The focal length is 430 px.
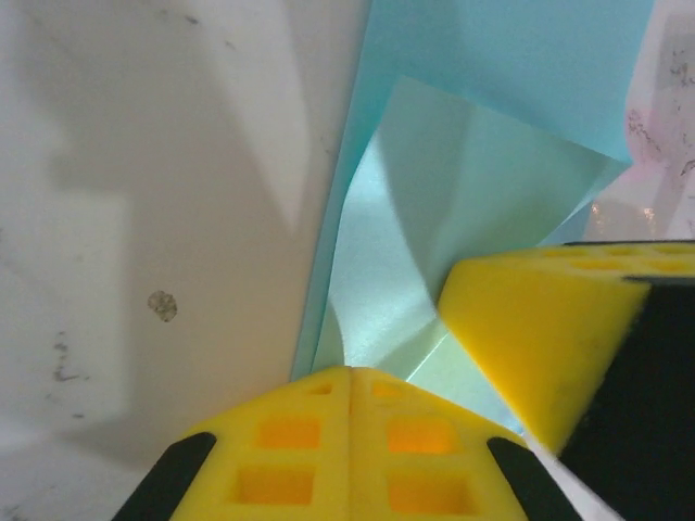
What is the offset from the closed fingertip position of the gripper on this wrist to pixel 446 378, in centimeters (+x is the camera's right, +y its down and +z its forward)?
(2.6, 0.3, 1.9)

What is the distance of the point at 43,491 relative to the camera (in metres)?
0.063

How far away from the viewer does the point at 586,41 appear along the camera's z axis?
0.110 meters

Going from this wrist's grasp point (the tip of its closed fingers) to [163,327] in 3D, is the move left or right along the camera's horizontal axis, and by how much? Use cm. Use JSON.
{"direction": "left", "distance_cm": 3.0}

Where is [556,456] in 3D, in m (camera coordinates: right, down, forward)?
(0.038, 0.036, 0.077)

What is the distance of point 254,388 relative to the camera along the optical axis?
0.263ft

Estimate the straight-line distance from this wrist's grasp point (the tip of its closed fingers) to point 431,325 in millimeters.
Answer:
25

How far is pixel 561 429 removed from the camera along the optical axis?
0.248 feet

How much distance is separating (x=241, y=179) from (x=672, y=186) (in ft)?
0.580

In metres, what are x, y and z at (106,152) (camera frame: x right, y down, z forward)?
(-0.032, -0.014, 0.056)

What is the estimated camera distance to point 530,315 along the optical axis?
3.18 inches

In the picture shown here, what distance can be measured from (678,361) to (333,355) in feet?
0.195

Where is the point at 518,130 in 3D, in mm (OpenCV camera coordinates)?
(41, -31, 101)

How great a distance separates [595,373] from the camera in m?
0.072

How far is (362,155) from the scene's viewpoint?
0.079 metres

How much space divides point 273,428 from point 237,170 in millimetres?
42

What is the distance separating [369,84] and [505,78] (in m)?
0.039

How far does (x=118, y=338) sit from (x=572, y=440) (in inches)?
3.07

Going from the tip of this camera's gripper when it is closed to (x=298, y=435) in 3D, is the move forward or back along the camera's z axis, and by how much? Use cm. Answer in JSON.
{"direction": "back", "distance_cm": 2.4}

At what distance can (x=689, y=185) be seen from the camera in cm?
17.6

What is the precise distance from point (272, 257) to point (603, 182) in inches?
4.45

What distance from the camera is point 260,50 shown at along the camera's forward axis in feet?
0.211

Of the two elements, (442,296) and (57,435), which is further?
(442,296)

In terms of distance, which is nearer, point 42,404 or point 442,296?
point 42,404

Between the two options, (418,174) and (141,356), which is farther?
(418,174)
